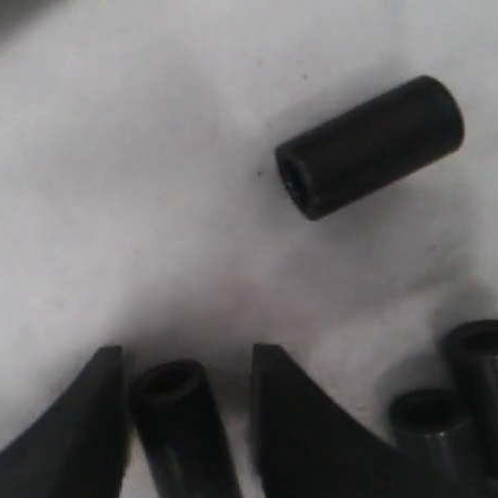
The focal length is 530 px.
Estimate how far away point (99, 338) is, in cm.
11.5
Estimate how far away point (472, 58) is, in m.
0.121
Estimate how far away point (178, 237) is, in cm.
11.5
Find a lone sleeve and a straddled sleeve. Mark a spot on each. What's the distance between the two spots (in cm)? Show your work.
Lone sleeve: at (373, 145), depth ~ 10.3 cm
Straddled sleeve: at (183, 441), depth ~ 10.4 cm
Offset in the image plane ~ 6.8 cm
Depth offset = 10.4 - 10.3 = 0.1 cm
Distance = sqrt(offset in the image plane**2 + depth offset**2) = sqrt(6.8**2 + 0.1**2) = 6.8 cm
